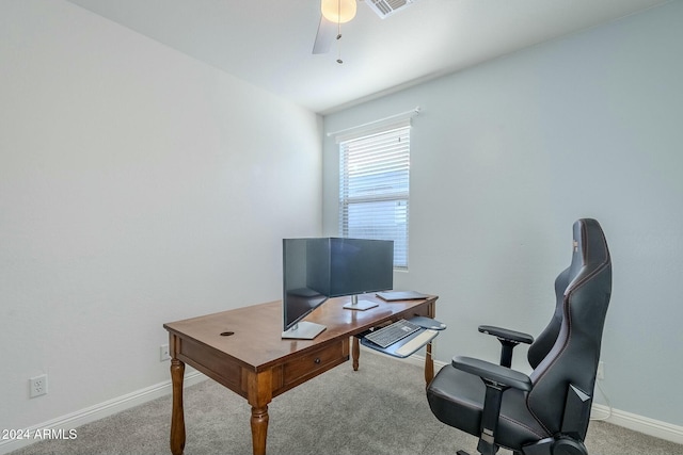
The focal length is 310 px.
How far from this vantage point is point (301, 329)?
1.50 m

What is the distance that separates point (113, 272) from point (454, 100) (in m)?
2.88

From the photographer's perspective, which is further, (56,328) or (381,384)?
(381,384)

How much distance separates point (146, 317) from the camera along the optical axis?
2.16 metres

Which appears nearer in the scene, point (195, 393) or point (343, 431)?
point (343, 431)

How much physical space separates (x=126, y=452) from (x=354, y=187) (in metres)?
2.70

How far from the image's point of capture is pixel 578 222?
1250 mm

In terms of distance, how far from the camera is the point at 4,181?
1646 mm

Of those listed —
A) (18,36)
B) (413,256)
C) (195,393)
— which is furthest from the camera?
(413,256)

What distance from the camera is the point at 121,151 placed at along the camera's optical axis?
2.05 m

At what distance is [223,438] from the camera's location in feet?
5.78

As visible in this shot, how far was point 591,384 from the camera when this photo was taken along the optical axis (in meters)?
1.08

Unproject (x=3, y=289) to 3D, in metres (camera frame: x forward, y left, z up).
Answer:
(1.64, 1.80, -0.33)

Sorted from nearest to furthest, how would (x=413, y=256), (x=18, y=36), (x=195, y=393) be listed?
1. (x=18, y=36)
2. (x=195, y=393)
3. (x=413, y=256)

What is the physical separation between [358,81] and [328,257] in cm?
179

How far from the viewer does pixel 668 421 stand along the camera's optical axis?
5.90 ft

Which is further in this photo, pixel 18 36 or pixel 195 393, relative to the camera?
pixel 195 393

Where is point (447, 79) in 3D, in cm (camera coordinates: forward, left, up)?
(266, -92, 128)

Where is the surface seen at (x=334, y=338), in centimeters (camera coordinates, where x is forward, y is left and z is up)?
(144, 3, -52)

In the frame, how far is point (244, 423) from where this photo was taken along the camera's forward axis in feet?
6.26

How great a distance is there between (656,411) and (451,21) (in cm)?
269

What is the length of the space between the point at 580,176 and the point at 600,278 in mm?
1304

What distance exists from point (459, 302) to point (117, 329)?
8.26 ft
